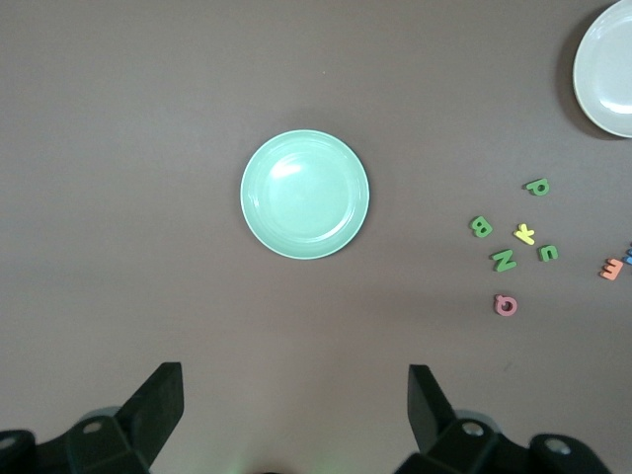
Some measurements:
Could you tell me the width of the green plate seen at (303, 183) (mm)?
about 198 mm
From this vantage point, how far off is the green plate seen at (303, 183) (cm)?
about 61.1 cm
